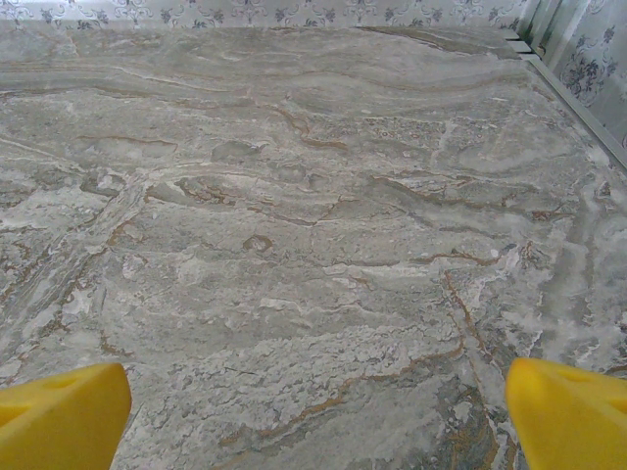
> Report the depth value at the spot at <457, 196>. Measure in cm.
22.7 centimeters
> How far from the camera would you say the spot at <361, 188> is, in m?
0.229 meters
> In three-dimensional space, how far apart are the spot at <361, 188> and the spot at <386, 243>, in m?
0.042 meters
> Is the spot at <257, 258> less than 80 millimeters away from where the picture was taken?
no
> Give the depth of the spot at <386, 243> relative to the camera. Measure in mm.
203 millimeters
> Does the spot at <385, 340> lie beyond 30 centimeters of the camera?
no
